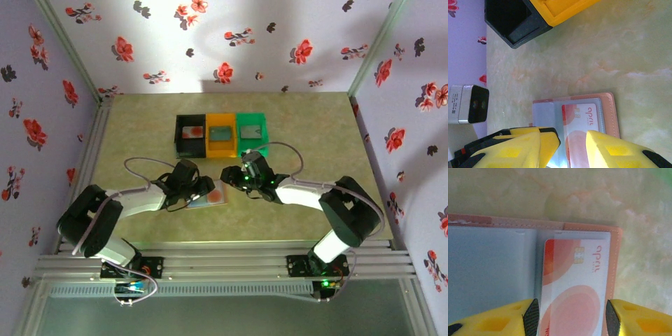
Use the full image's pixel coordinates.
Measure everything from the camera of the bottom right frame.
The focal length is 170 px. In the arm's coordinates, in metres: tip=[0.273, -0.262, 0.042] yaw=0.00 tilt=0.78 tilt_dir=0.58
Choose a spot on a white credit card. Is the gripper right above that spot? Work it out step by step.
White credit card: pixel (574, 286)
Spot straight below the gripper: (555, 287)
Gap right in the picture ≈ 0.016 m
Gap up in the picture ≈ -0.003 m
Picture right, in the arm's axes = (cos(yaw), sin(yaw)) = (cos(0.00), sin(0.00)) = (1.000, 0.000)
Picture up, in the arm's axes = (-sin(yaw), cos(yaw)) = (0.000, 1.000)
Move = gap right × picture right + gap up × picture up = 0.016 × (1.000, 0.000) + (-0.003) × (0.000, 1.000) = (0.016, -0.003) m
Goal = tip + move = (0.273, -0.262) + (0.016, -0.003) = (0.289, -0.265) m
Distance to move = √(0.016² + (-0.003)²) = 0.016 m
Lined up (within 0.02 m)? 0.016 < 0.02, so yes
